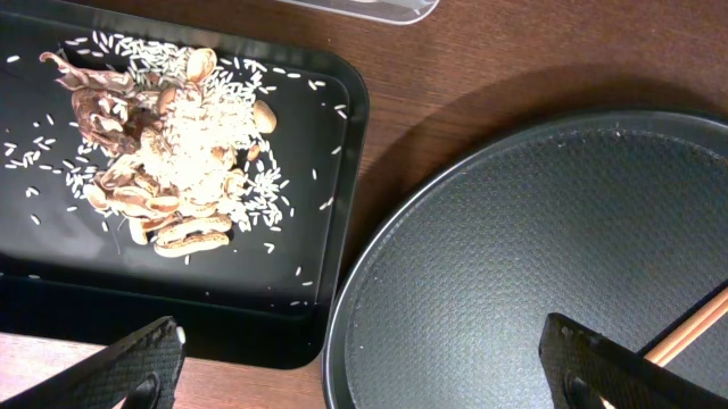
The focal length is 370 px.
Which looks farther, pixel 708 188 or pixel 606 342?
pixel 708 188

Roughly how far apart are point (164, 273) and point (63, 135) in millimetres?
103

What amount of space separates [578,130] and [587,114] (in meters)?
0.018

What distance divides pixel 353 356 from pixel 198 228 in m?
0.144

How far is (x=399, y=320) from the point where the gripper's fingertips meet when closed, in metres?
0.182

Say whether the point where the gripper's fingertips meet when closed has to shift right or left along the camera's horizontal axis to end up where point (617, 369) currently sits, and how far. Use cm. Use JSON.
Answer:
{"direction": "right", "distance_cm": 4.8}

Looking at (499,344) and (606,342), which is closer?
(606,342)

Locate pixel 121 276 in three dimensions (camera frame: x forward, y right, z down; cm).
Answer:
(25.0, -16.6, 4.9)

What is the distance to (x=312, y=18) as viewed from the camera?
0.207m

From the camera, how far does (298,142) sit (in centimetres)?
22.6

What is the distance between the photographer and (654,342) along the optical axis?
280 mm

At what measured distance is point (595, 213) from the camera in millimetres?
246

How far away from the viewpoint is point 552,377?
91 mm

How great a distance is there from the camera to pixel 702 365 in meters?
0.288

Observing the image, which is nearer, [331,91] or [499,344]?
[331,91]

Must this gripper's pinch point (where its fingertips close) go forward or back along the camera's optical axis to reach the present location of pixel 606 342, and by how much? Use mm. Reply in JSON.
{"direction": "back", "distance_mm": 21}

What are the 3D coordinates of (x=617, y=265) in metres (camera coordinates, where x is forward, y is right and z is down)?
(0.259, 0.178, 0.042)

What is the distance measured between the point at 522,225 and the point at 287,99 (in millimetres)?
172

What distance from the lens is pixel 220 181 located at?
0.733 ft

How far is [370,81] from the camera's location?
219 millimetres

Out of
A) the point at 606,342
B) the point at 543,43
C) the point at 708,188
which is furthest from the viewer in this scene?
the point at 708,188

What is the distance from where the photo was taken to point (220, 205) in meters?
0.232

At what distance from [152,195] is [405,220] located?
0.156 metres

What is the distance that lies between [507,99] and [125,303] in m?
0.284

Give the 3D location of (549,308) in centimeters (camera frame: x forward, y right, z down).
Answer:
(26.9, 13.6, 7.5)

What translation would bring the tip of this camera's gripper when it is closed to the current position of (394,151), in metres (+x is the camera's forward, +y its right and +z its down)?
(0.137, 0.019, -0.068)

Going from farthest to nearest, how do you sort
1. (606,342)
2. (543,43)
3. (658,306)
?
1. (658,306)
2. (543,43)
3. (606,342)
